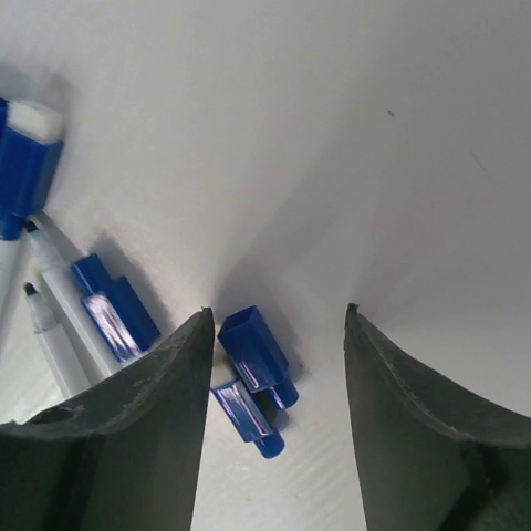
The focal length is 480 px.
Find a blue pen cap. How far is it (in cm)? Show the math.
Pixel: (246, 336)
Edge pixels: (232, 314), (274, 387)
Apparent size = sqrt((274 - 232)^2 + (387 - 314)^2) = 84 px
Real size ≈ 2.6 cm
Depth = focal length * real size / apparent size = 480 * 2.6 / 84 = 14.9 cm
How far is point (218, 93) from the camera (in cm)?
13.1
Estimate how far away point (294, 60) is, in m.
0.127
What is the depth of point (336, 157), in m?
0.134
